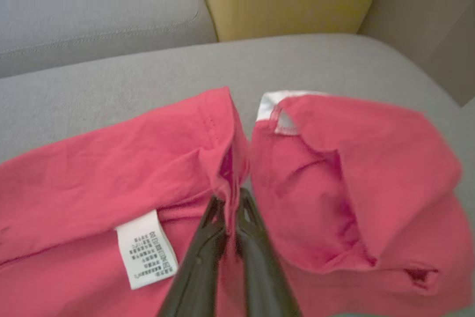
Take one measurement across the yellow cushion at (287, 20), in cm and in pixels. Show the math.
True size: about 29.8 cm
Opposite edges: (213, 20), (362, 20)
Size in pixels = 362 - 213 = 149 px
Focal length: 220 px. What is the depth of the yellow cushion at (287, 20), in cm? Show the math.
Depth = focal length * true size / size in pixels = 220 * 29.8 / 149 = 44.0 cm
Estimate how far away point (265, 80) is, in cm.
26.6
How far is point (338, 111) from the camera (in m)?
0.166
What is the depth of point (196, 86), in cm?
25.5
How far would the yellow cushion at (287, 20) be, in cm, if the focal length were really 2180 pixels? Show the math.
Depth = focal length * true size / size in pixels = 2180 * 29.8 / 149 = 436.0 cm
